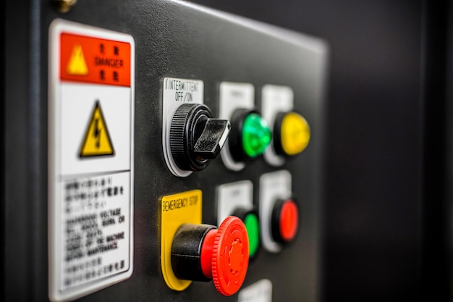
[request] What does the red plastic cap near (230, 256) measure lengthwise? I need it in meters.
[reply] In the real world, the longest dimension of the red plastic cap near (230, 256) is about 0.04 m.
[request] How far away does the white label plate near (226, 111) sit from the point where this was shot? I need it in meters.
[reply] From the viewpoint of this photo, the white label plate near (226, 111) is 0.43 m away.
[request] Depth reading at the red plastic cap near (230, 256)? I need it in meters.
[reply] The red plastic cap near (230, 256) is at a depth of 0.38 m.
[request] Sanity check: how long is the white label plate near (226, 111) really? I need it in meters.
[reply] The real-world length of the white label plate near (226, 111) comes to approximately 0.05 m.
